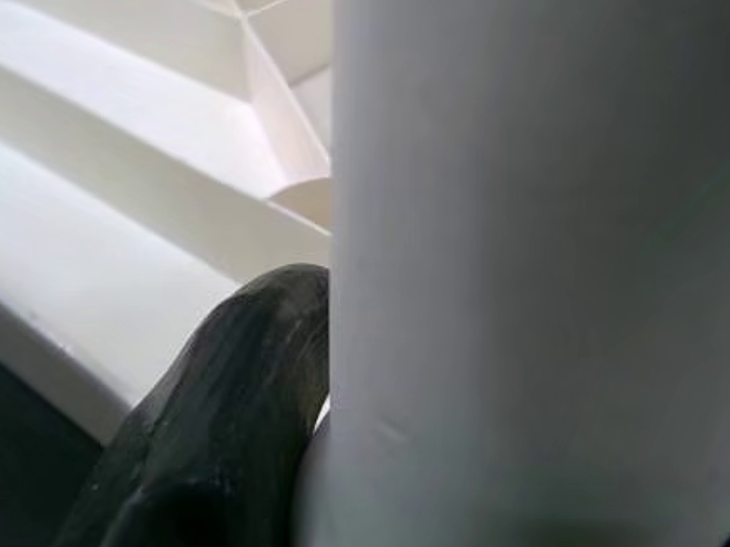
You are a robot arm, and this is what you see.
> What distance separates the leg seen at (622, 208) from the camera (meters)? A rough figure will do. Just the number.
0.05
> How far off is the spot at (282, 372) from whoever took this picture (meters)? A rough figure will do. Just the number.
0.07
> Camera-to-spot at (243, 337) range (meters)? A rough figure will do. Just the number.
0.07
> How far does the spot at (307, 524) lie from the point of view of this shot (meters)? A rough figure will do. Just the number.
0.07
